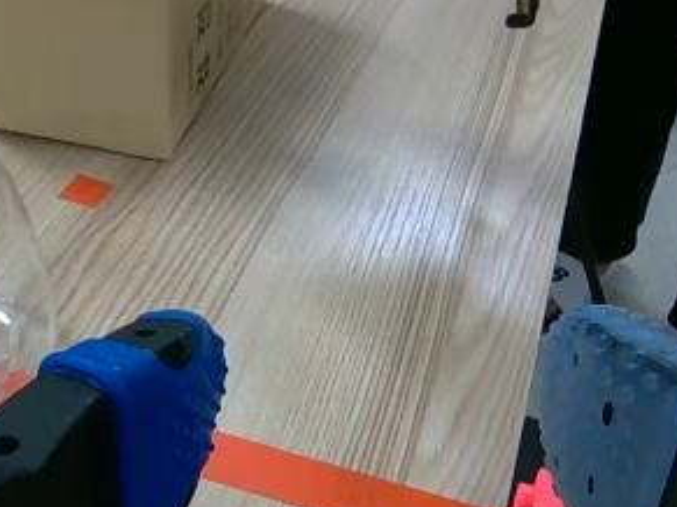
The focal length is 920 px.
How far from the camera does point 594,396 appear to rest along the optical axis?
0.129m

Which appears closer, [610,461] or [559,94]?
[610,461]

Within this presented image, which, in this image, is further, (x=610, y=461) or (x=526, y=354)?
(x=526, y=354)

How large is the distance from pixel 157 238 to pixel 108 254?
0.022 m

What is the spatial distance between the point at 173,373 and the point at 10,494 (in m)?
0.036

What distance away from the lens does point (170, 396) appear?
12.3 centimetres

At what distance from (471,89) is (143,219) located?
0.645 feet

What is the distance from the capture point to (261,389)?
0.332m

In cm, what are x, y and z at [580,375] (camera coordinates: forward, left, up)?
(13.3, -3.5, -1.8)

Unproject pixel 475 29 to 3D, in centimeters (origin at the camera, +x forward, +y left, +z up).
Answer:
(54.1, -7.9, 12.9)

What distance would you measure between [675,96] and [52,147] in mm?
923

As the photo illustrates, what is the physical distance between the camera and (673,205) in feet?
5.149

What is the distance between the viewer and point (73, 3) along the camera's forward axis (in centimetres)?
38.6

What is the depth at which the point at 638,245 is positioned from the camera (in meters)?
1.484

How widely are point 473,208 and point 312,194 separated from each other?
0.073m

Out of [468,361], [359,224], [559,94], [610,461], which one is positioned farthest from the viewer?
[559,94]

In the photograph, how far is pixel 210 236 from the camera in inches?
15.43

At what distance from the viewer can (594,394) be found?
0.129m

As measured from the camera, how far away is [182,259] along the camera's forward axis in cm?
38.0

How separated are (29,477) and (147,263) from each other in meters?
0.288

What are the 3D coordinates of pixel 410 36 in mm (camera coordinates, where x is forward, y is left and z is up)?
(531, -41, 123)

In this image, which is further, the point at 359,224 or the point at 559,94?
the point at 559,94

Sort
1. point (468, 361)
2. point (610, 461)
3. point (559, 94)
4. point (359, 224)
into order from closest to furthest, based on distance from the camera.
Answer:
point (610, 461), point (468, 361), point (359, 224), point (559, 94)
